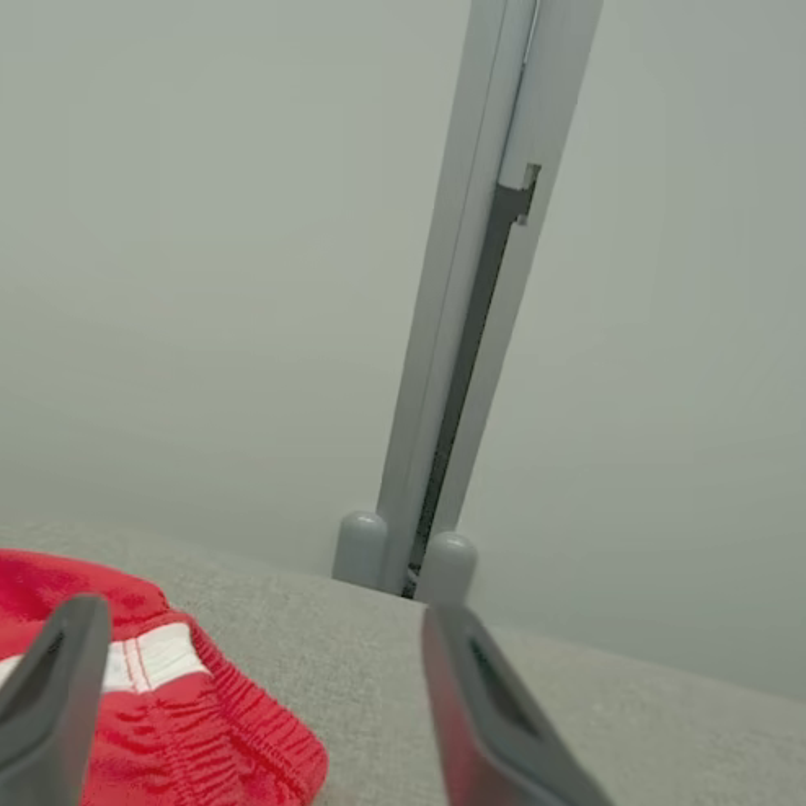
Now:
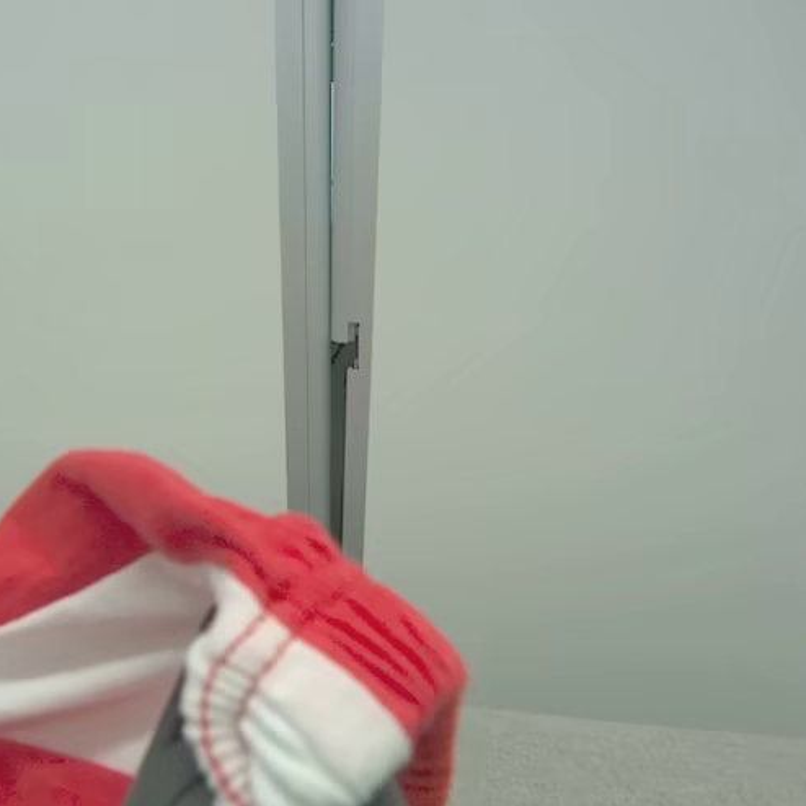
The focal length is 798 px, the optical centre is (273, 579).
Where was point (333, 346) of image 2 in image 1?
[500, 192]
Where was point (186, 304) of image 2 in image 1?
[328, 112]
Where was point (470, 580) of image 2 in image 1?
[596, 502]
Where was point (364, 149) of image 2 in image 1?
out of view
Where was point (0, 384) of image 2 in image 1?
[84, 185]
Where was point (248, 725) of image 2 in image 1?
moved
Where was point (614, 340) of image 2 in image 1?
out of view
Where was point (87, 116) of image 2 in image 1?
out of view
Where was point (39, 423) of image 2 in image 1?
[124, 240]
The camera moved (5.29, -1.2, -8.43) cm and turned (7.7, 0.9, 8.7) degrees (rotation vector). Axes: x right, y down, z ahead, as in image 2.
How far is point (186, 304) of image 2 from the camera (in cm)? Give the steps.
Same point in image 1: (328, 112)
Lens distortion: small
Corrected for the turn = (328, 112) rotated by (-7.7, -0.9, -8.7) degrees = (253, 244)
Parallax in x = 253 - 186 = 67 px
Pixels from centre = 253 - 273 = -20 px
Depth = (focal length * move right - pixels from centre * move ahead) / parallax = (798 * 5.29 - (-20) * (-8.43)) / 67 = (4221.42 - 168.6) / 67 = 4052.82 / 67 = 60.5 cm
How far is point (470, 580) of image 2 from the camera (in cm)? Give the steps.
Same point in image 1: (596, 502)
Lens distortion: small
Corrected for the turn = (596, 502) rotated by (-7.7, -0.9, -8.7) degrees = (572, 563)
Parallax in x = 572 - 470 = 102 px
Pixels from centre = 572 - 273 = 299 px
Depth = (focal length * move right - pixels from centre * move ahead) / parallax = (798 * 5.29 - 299 * (-8.43)) / 102 = (4221.42 - (-2520.57)) / 102 = 6741.99 / 102 = 66.1 cm
